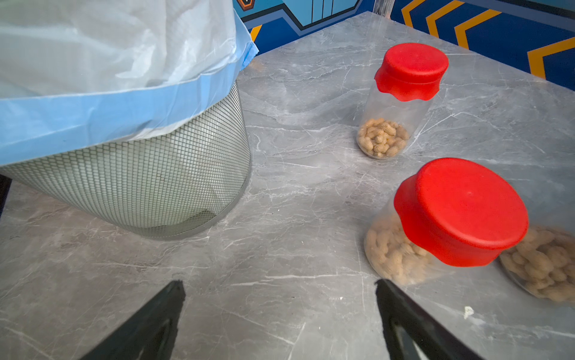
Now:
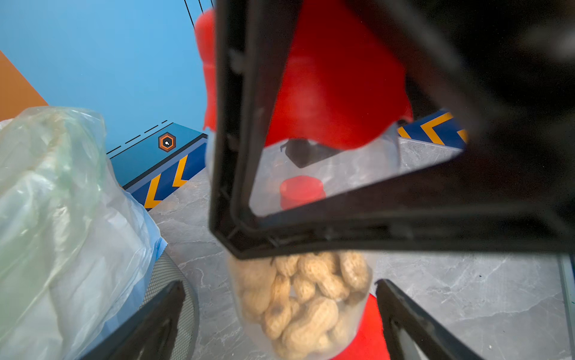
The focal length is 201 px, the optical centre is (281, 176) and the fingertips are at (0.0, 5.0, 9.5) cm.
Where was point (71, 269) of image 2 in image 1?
out of view
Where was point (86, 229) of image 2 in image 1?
out of view
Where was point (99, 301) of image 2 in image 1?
[199, 49]
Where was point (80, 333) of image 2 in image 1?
[180, 68]
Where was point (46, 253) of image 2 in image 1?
out of view
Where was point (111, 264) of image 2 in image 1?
[212, 20]
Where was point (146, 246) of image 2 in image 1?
[237, 44]
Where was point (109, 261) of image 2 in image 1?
[211, 15]
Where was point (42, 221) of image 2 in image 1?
out of view
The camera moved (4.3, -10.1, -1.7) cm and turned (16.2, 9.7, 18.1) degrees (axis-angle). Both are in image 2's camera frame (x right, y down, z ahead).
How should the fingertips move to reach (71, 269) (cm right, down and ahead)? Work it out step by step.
Same point in image 1: out of view, so can't triangulate
Depth by eye ≈ 13.3 cm
Right of the camera ≈ -13.9 cm
Down from the camera ≈ 5.8 cm
From the fingertips = (right, down, depth) - fingertips = (-13.9, 5.8, 13.3) - (0.0, 5.0, 9.5) = (-13.9, 0.8, 3.8) cm
If I closed now, would that point be between the fingertips? no
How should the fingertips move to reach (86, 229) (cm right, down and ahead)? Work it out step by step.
Same point in image 1: out of view, so can't triangulate
Depth by eye ≈ 12.8 cm
Right of the camera ≈ -12.4 cm
Down from the camera ≈ 3.1 cm
From the fingertips = (right, down, depth) - fingertips = (-12.4, 3.1, 12.8) - (0.0, 5.0, 9.5) = (-12.4, -1.9, 3.3) cm
If I closed now, would that point be between the fingertips? no
